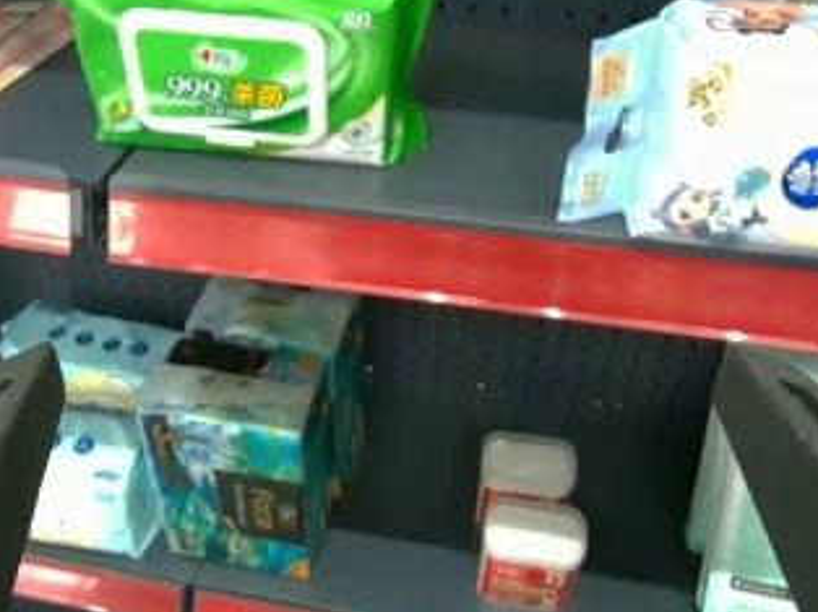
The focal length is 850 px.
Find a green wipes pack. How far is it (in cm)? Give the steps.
Pixel: (246, 45)
Edges: (77, 40), (415, 60)
Size in pixels = √((415 − 77)² + (60 − 40)²) = 339 px
Real size ≈ 18.6 cm
Depth = focal length × real size ÷ size in pixels = 850 × 18.6 ÷ 339 = 46.6 cm
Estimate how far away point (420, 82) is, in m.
0.581
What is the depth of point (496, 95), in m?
0.568
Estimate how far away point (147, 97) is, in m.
0.481
